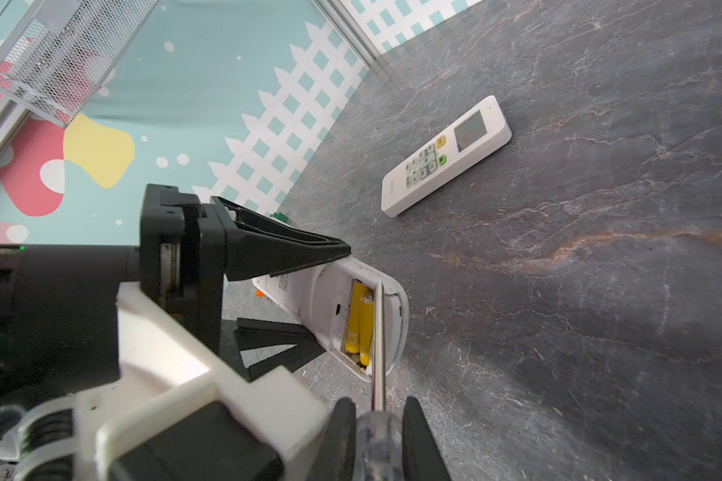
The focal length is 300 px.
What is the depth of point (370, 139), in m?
0.464
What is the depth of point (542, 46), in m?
0.274
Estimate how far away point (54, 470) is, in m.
0.074
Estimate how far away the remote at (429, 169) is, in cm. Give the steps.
Physical span ≈ 13.1 cm
Edges: (381, 206), (503, 115)
Span in the image = √((503 − 381)² + (206 − 115)²) = 152 px
Depth = focal length × physical span / span in the image = 300 × 13.1 / 152 = 25.9 cm
